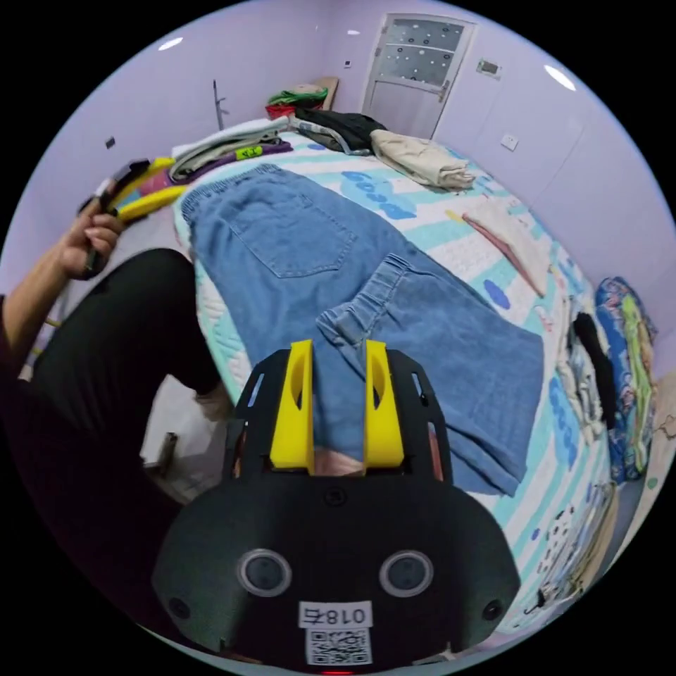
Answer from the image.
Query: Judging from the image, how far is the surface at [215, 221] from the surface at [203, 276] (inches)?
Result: 3.0 inches
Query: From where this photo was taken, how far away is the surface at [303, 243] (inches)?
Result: 8.8 inches from the camera.
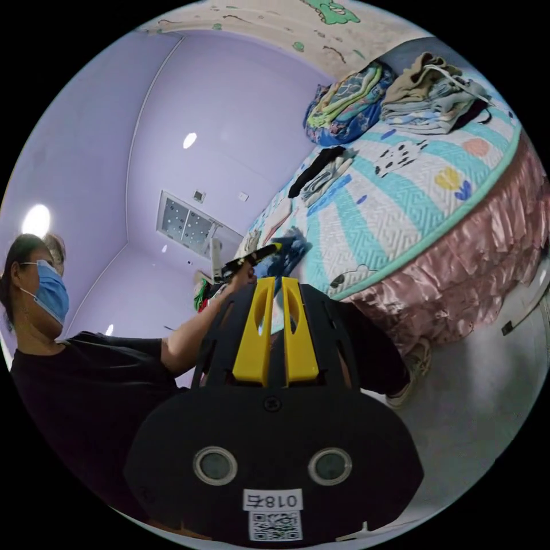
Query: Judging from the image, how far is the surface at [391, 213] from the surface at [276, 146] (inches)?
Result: 58.2 inches
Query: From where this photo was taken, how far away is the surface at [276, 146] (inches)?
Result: 46.8 inches from the camera.
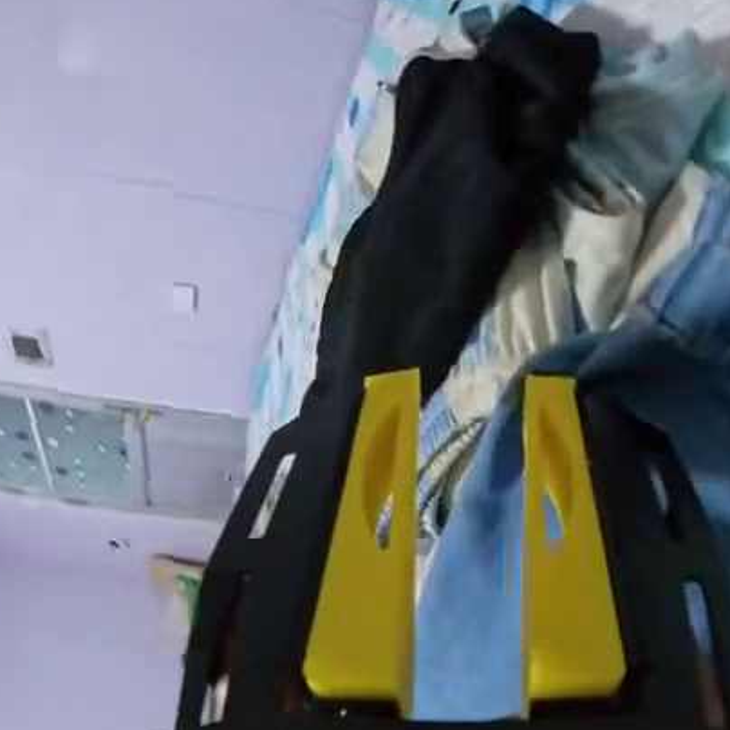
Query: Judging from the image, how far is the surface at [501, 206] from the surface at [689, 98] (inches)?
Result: 3.3 inches
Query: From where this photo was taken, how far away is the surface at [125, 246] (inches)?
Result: 50.0 inches from the camera.
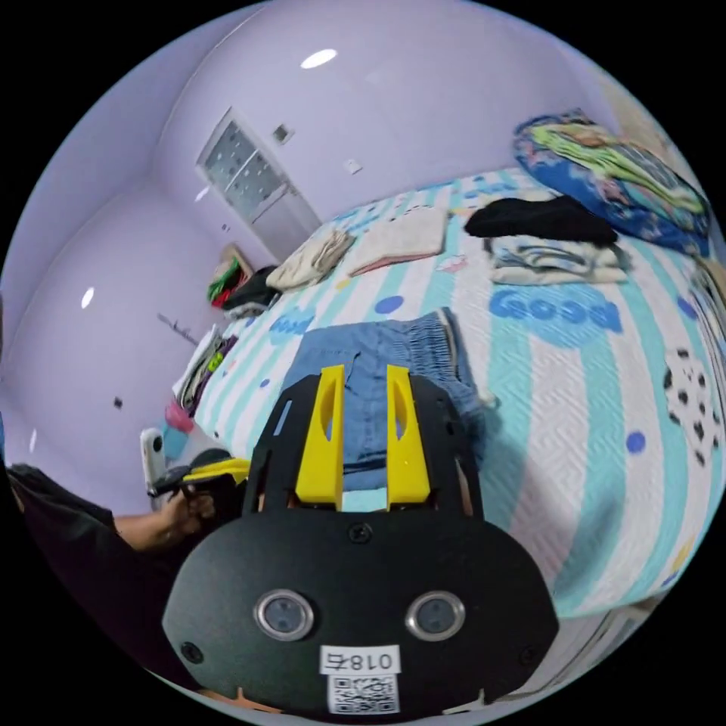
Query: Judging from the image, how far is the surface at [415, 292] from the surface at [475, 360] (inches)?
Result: 8.0 inches
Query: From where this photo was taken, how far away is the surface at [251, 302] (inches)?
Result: 29.4 inches from the camera.
